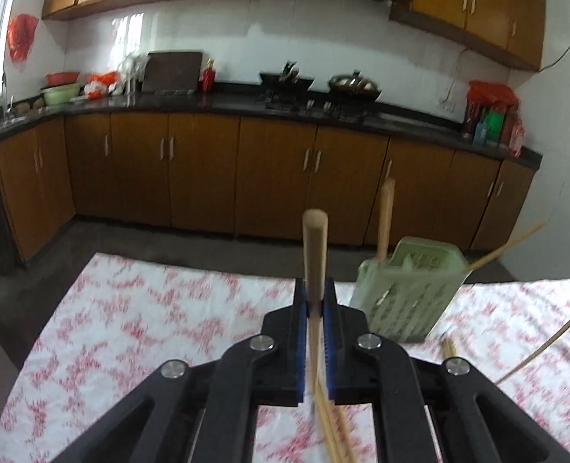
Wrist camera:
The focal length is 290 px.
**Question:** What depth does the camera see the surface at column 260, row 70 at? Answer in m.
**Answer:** 1.544 m

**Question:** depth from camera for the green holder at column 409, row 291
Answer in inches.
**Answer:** 11.5 in

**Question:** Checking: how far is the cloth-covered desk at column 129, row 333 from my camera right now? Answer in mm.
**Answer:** 312 mm

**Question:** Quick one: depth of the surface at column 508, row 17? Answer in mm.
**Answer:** 951 mm

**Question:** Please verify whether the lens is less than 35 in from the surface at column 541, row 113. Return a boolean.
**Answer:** false

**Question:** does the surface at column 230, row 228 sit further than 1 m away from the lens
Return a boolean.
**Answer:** true

